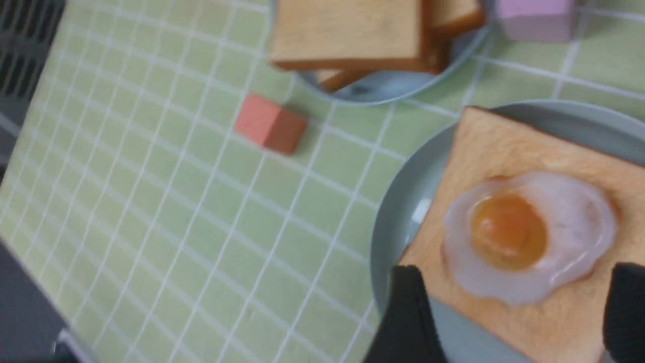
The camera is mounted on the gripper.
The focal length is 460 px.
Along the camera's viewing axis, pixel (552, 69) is 26.8 centimeters out.
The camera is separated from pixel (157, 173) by 46.1 centimeters.
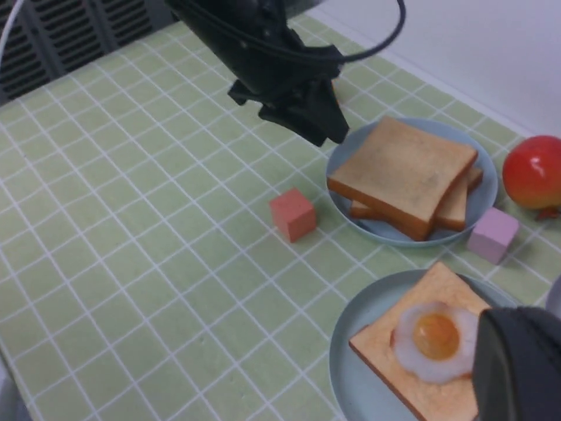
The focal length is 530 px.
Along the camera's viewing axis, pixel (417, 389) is 43.4 centimeters out.
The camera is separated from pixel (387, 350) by 45.8 centimeters.
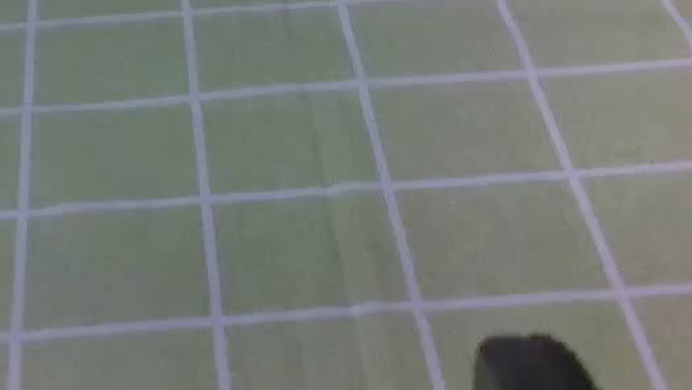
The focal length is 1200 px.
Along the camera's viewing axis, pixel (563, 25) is 37.1 centimeters out.
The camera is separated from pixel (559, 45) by 36.5 centimeters.
